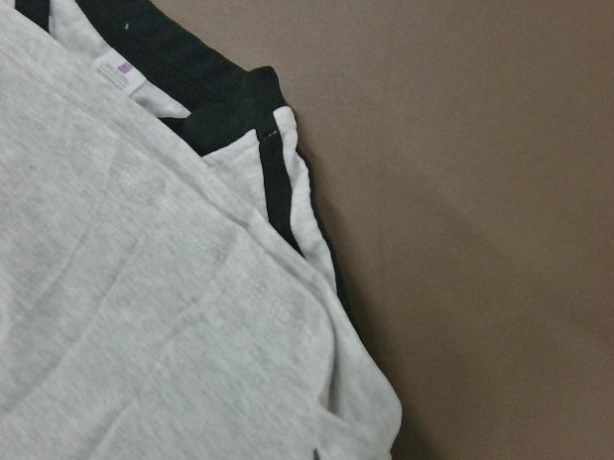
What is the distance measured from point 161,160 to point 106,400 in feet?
0.343

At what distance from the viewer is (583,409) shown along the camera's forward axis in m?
0.163

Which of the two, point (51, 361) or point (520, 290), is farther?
point (51, 361)

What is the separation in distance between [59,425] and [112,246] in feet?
0.263

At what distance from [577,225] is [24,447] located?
246 mm

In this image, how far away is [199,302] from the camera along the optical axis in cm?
19.0

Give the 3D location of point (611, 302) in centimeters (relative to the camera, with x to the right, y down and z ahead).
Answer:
(11.0, 2.6, 16.5)

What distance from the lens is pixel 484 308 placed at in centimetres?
17.4

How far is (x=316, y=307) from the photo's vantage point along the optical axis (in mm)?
178

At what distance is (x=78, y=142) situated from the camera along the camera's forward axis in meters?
0.207

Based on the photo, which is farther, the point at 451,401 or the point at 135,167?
the point at 135,167

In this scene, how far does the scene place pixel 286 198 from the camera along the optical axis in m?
0.189

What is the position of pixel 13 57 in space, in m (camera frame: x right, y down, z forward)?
(-0.140, -0.082, 0.217)

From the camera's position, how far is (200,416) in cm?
18.5

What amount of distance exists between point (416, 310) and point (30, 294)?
168 mm

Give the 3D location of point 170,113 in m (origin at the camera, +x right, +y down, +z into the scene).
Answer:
(-0.061, -0.052, 0.204)

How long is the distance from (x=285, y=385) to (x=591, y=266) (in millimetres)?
123

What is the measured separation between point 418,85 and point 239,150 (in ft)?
0.258

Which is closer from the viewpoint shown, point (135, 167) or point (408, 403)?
point (408, 403)

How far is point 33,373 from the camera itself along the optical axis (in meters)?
0.202

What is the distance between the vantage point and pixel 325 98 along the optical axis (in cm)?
19.4
